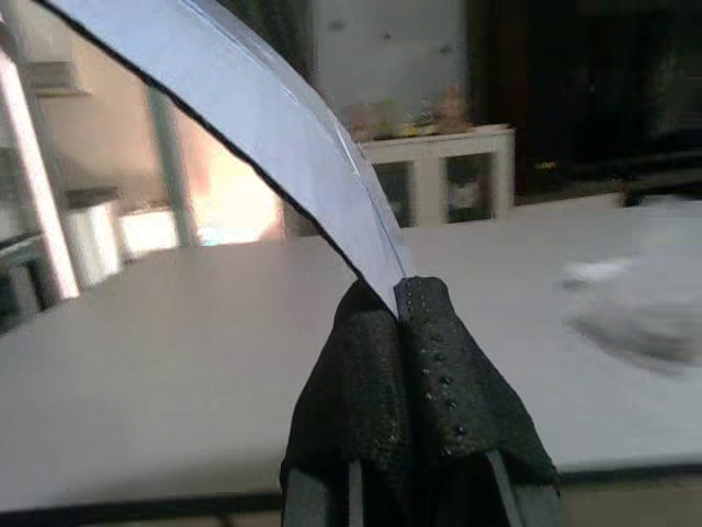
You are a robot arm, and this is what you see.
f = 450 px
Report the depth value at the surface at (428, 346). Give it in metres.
Approx. 0.07 metres
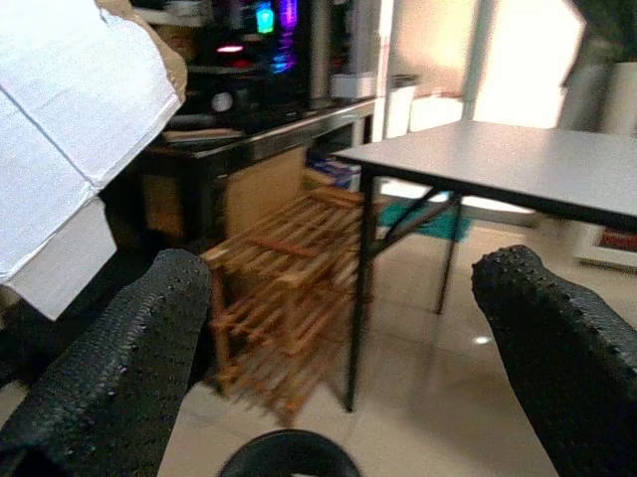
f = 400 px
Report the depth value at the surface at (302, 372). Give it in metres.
Approx. 1.11 metres
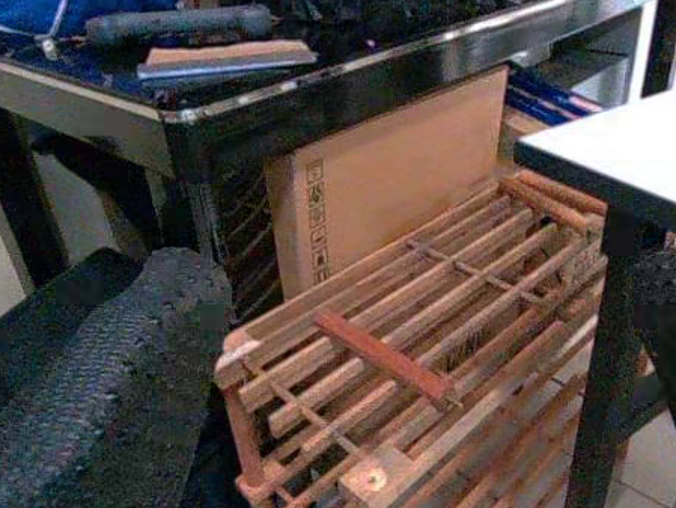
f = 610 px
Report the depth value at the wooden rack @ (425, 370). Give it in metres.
Approx. 0.54 metres
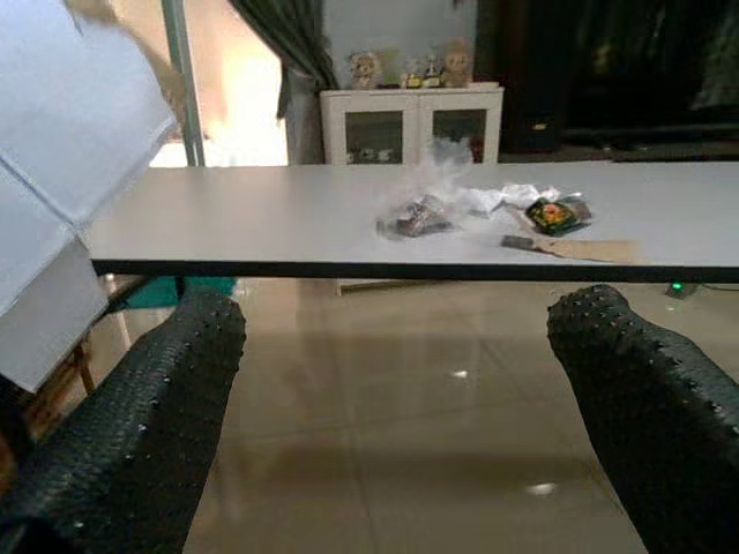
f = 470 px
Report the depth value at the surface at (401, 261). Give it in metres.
Approx. 0.52 metres
